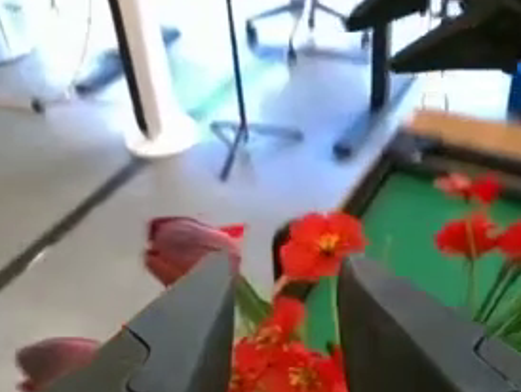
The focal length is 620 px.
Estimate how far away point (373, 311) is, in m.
0.09
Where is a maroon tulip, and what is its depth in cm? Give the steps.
Position in the image: (52, 358)
Edges: (23, 372), (96, 341)
Size in pixels = √((96 − 23)² + (372 − 341)²) = 79 px
Physical size ≈ 3.7 cm
Distance = focal length × physical size / size in pixels = 620 × 3.7 / 79 = 29.0 cm
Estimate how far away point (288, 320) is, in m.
0.25
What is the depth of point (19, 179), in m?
2.43
